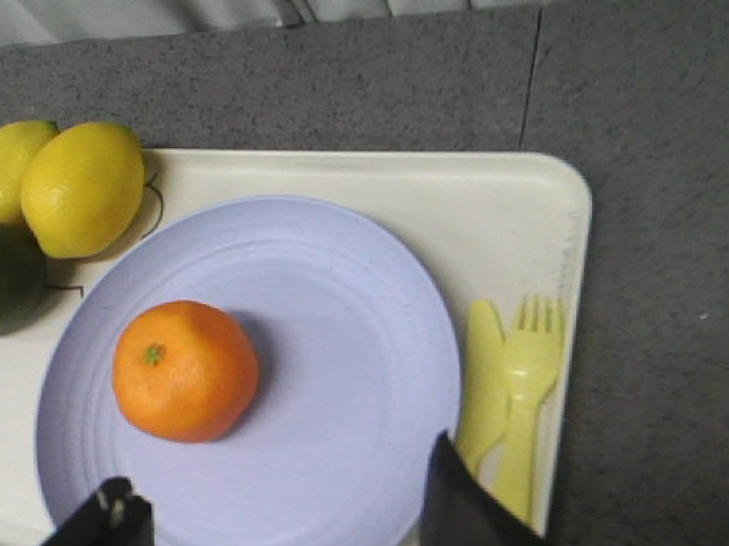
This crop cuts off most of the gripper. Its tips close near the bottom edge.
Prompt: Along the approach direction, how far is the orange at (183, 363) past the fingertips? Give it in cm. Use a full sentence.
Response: Only counting the approach direction, the orange at (183, 363) is forward of the fingertip plane by 19.9 cm.

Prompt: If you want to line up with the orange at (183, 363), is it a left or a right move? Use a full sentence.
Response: From the hand's current position, the orange at (183, 363) is to the left.

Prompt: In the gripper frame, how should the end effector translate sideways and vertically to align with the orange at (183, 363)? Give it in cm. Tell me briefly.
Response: The gripper should go 4.3 cm left and 5.7 cm down.

